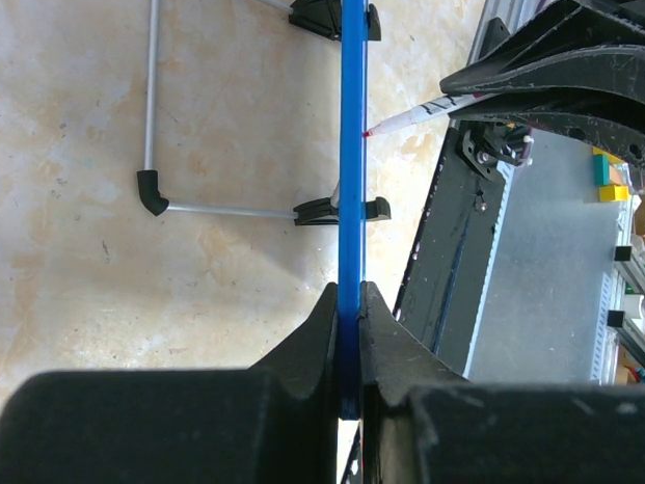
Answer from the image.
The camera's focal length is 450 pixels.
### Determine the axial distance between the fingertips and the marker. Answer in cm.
Around 14.7 centimetres.

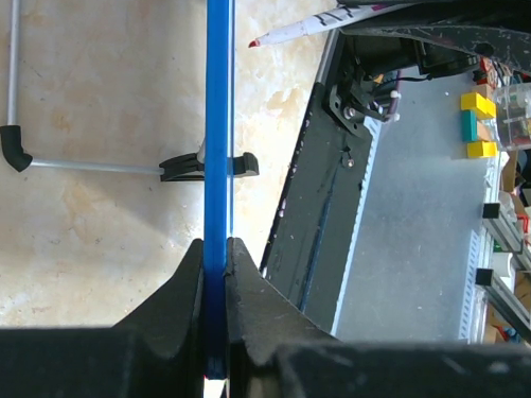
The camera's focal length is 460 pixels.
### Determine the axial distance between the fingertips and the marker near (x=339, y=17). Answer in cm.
Around 15.5 centimetres.

